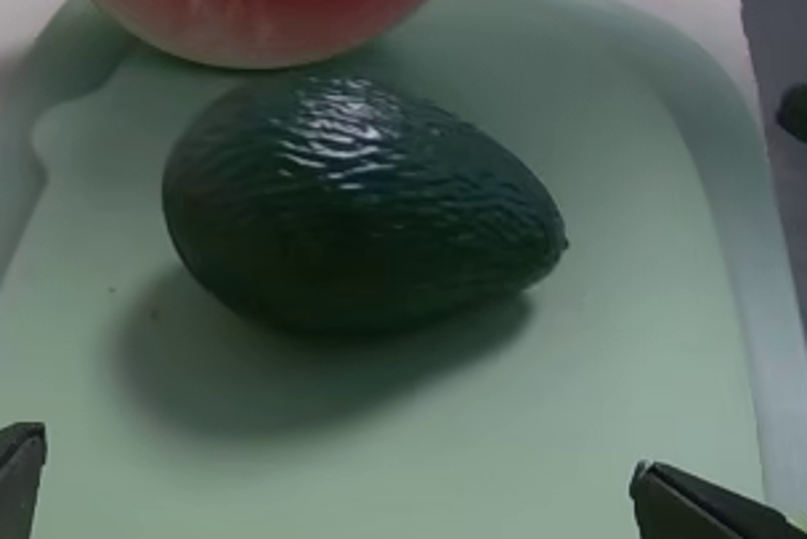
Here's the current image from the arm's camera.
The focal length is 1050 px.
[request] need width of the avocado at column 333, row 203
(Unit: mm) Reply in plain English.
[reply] That'd be about 56 mm.
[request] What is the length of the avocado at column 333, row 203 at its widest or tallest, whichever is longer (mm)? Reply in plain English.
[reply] 94 mm end to end.
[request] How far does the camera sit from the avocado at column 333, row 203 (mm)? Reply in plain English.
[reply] Approximately 218 mm.
